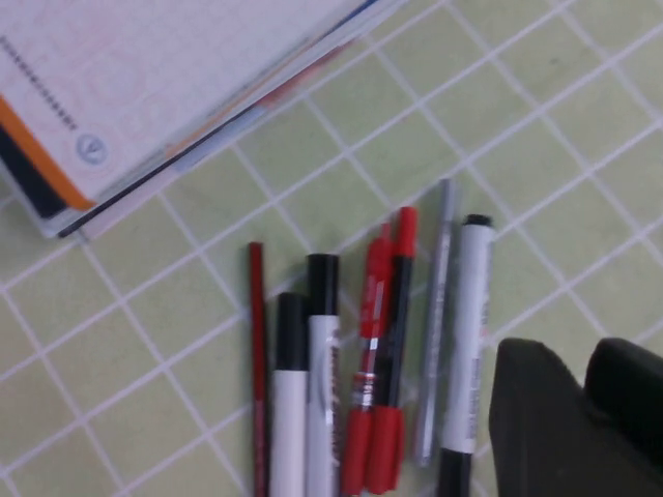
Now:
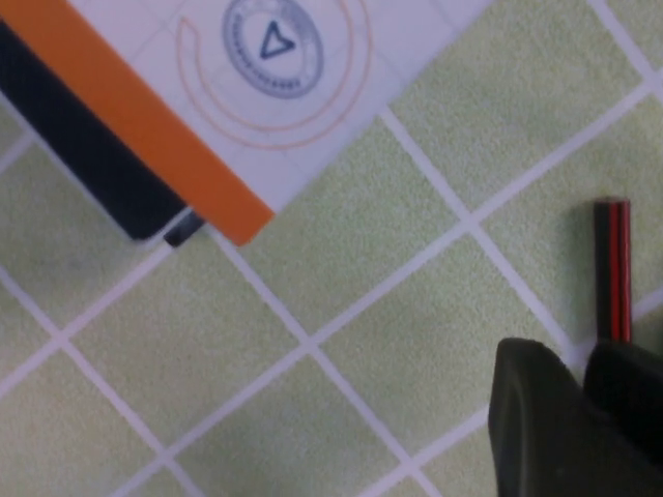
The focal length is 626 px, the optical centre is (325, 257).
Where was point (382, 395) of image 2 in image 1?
[150, 330]
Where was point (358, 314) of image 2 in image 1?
[145, 289]
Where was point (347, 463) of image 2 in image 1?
[128, 365]
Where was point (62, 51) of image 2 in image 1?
[33, 143]
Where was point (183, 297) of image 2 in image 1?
[64, 275]
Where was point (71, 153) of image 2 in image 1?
[28, 186]
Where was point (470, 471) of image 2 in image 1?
[187, 372]
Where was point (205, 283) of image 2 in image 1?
[75, 269]
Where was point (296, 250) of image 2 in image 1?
[121, 257]
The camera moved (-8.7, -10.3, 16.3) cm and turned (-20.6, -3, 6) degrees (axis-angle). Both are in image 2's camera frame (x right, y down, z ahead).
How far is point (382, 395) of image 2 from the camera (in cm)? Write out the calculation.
In image 1: (150, 330)
Lens distortion: small
With the camera's turn undone = (150, 330) rotated by (20.6, 3, -6) degrees = (179, 119)
Shift in y = 119 - 395 = -276 px
Pixels from centre = 119 - 257 = -138 px
Depth = (focal length × move down - pixels from centre × move ahead) / shift = (626 × (-10.3) - (-138) × 16.3) / (-276) = (-6447.8 - (-2249.4)) / (-276) = -4198.4 / (-276) = 15.2 cm
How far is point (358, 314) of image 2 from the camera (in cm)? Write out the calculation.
In image 1: (145, 289)
Lens distortion: small
With the camera's turn undone = (145, 289) rotated by (20.6, 3, -6) degrees = (166, 77)
Shift in y = 77 - 314 = -237 px
Pixels from centre = 77 - 257 = -180 px
Depth = (focal length × move down - pixels from centre × move ahead) / shift = (626 × (-10.3) - (-180) × 16.3) / (-237) = (-6447.8 - (-2934)) / (-237) = -3513.8 / (-237) = 14.8 cm
